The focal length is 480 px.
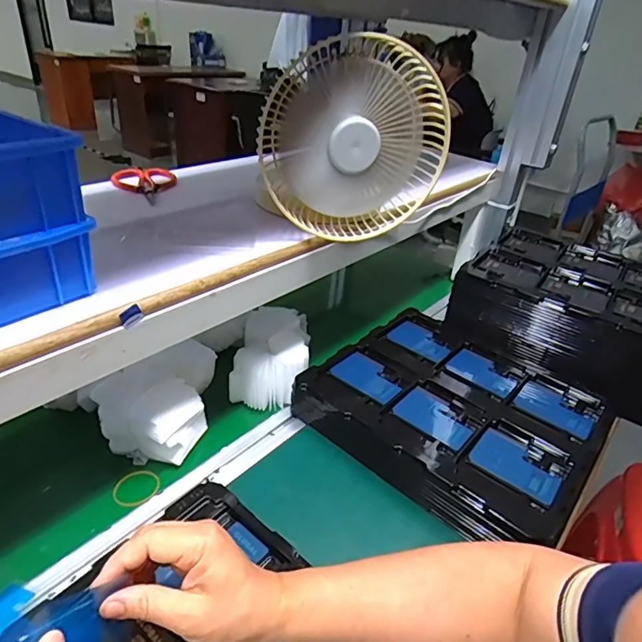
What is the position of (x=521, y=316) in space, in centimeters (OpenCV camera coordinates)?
(28.9, -0.6, 68.9)

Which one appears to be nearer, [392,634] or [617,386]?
[392,634]

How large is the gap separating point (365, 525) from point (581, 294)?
462 millimetres

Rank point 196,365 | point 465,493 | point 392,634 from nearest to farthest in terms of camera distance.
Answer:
point 392,634
point 465,493
point 196,365

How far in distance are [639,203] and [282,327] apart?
231.4 centimetres

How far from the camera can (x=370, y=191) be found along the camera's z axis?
559 mm

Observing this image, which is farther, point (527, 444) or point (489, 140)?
point (489, 140)

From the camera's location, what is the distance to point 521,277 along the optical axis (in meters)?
0.75

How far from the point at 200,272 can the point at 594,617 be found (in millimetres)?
398

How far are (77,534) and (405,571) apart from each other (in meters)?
0.31

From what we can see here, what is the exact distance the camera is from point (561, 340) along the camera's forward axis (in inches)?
26.16

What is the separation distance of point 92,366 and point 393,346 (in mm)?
422

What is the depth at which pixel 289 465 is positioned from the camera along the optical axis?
53.0 centimetres

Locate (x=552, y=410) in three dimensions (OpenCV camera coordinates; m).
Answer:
(0.284, 0.110, 0.587)

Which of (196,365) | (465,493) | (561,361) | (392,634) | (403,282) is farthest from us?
(403,282)

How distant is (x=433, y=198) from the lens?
2.404 ft

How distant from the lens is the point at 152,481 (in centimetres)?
51.8

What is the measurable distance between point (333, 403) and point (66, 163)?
0.36m

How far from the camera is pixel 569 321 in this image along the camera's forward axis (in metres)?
0.65

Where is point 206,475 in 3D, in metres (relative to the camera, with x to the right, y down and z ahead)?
(-0.127, 0.172, 0.530)

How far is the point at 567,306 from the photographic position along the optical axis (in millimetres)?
652

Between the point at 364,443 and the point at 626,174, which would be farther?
the point at 626,174

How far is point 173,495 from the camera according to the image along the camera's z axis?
0.51 m
